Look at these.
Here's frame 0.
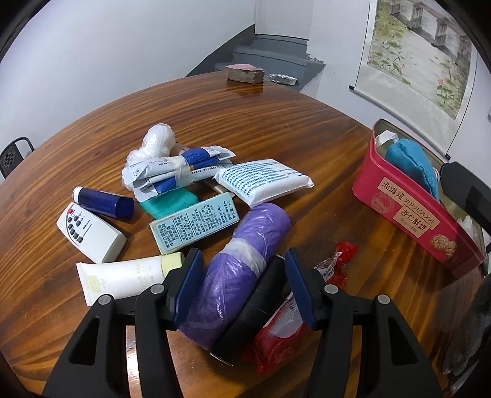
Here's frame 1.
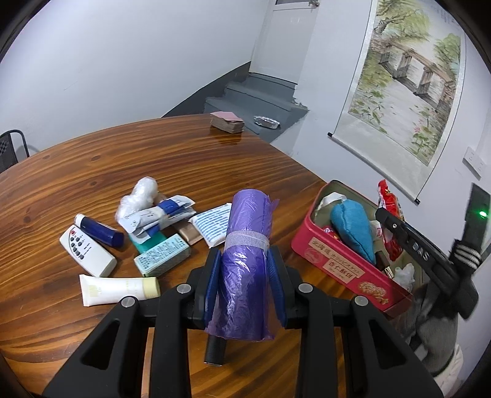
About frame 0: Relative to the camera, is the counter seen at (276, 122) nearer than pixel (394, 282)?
no

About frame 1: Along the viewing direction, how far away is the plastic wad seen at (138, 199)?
9.0 inches

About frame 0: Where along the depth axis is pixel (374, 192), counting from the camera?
6.5 inches

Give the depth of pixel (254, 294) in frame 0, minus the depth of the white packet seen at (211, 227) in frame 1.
-5.6 inches

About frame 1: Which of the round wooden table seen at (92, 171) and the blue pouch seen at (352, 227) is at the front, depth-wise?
the blue pouch

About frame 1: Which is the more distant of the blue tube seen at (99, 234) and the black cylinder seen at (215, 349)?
the blue tube

